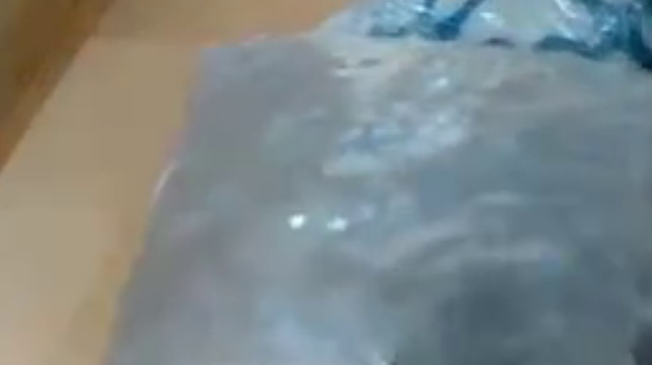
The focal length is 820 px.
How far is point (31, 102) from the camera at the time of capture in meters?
0.258

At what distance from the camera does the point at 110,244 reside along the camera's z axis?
0.217m

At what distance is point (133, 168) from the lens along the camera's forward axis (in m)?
0.229

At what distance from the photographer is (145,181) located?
0.225m

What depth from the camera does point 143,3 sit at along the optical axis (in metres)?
0.270

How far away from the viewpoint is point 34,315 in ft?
0.695

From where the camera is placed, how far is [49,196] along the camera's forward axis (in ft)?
0.765
